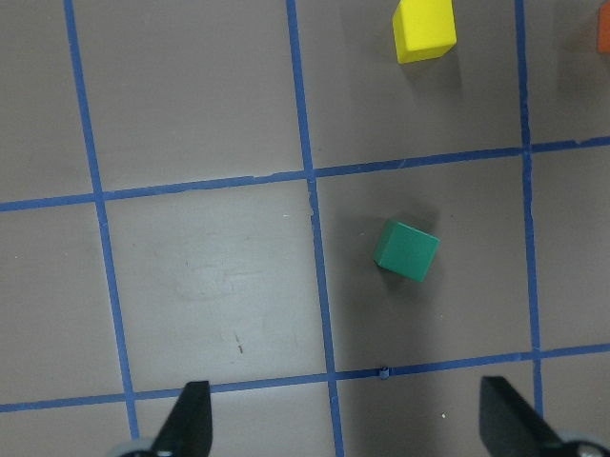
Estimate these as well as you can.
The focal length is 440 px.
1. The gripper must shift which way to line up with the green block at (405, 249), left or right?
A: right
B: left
A
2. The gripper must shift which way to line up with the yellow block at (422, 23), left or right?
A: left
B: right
B
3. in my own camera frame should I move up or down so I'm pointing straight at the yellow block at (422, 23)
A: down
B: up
B
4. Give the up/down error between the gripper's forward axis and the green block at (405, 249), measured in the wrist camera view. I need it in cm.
0.5 centimeters up
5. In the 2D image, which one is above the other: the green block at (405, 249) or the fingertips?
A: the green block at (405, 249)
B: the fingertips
A
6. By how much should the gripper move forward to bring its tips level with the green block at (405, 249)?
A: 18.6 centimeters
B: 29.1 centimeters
B
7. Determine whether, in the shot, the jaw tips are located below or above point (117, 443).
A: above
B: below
A
